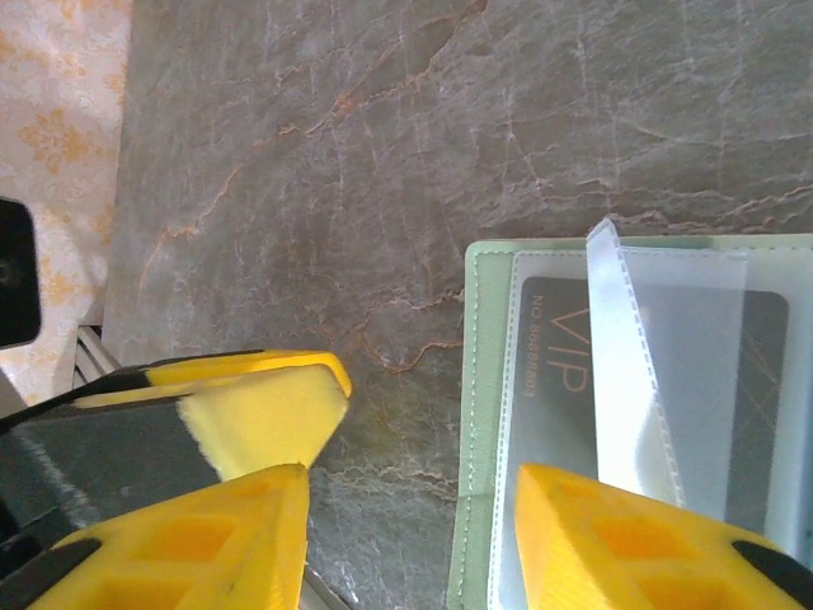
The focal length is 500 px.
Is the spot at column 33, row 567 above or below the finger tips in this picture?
Below.
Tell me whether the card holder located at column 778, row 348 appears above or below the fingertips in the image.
Above.
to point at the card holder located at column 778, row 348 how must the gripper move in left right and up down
6.4 centimetres to the right / 2.7 centimetres up.
